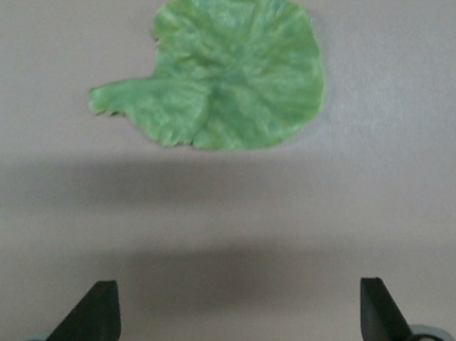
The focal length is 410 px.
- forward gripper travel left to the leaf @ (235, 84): 107 millimeters
